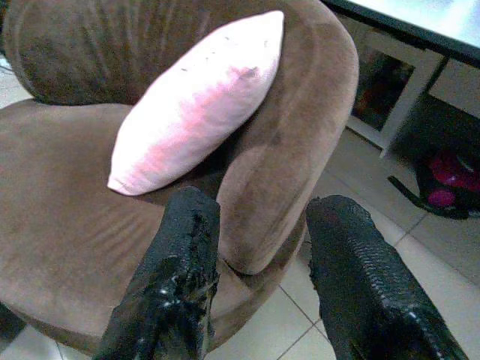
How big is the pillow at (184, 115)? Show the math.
True size: about 44.0 cm
Opposite edges: (108, 186), (283, 23)
Size in pixels = sqrt((283 - 108)^2 + (186 - 23)^2) = 239 px
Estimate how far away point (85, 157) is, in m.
0.637
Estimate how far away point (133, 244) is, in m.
0.518
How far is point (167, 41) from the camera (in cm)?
72.3
